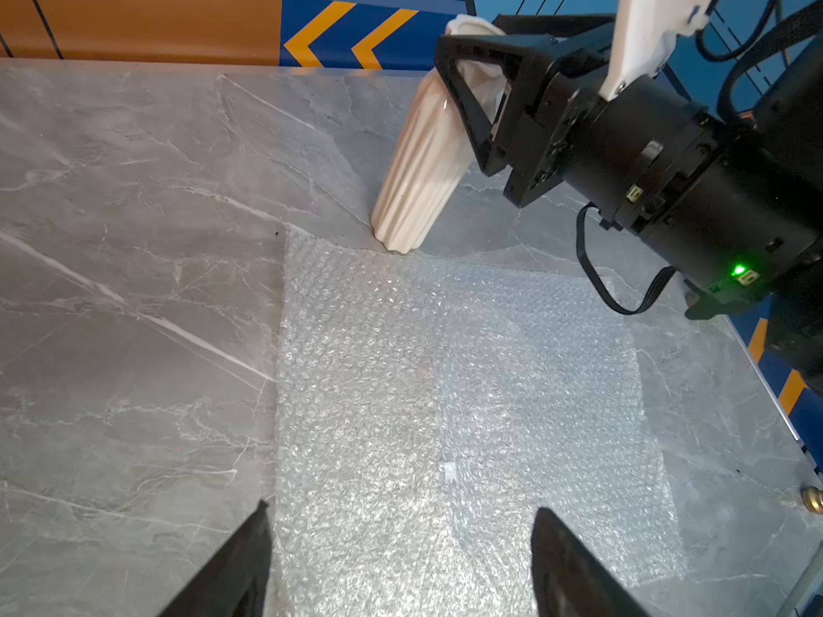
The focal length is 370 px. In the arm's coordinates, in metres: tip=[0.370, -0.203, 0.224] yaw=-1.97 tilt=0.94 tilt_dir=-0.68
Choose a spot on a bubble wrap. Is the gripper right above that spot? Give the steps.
Bubble wrap: at (461, 387)
Spot straight below the gripper: (309, 509)
Error right in the image: about 0.131 m
Error up in the image: about 0.096 m
Image right, in the arm's axes = (cos(yaw), sin(yaw)) = (cos(-1.97), sin(-1.97)) = (-0.389, -0.921)
Image up, in the arm's axes = (-sin(yaw), cos(yaw)) = (0.921, -0.389)
Move = error right * image right + error up * image up = 0.131 * (-0.389, -0.921) + 0.096 * (0.921, -0.389) = (0.037, -0.158) m
Target = tip + move = (0.370, -0.203) + (0.037, -0.158) = (0.407, -0.361) m
Length of the move = sqrt(0.037^2 + (-0.158)^2) = 0.162 m
Lined up (within 0.02 m)? 0.162 >= 0.02, so no
